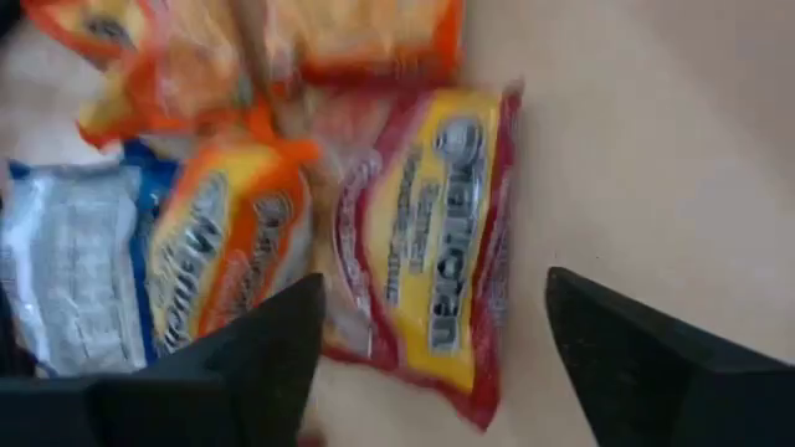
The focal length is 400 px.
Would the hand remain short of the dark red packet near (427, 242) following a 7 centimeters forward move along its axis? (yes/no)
no
